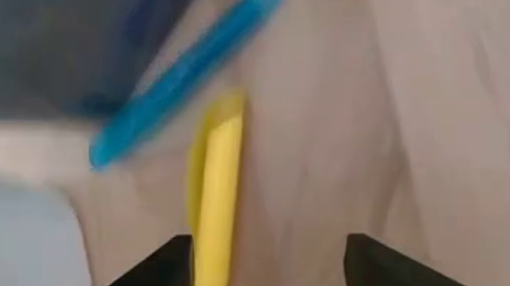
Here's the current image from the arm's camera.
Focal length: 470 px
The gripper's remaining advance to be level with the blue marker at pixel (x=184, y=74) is 0.064 meters.
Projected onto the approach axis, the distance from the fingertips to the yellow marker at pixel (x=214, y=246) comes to 0.037 meters.
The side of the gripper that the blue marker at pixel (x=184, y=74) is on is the left.
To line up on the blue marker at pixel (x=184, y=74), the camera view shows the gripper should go up.
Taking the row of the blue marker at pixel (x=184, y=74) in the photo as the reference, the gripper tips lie below it.
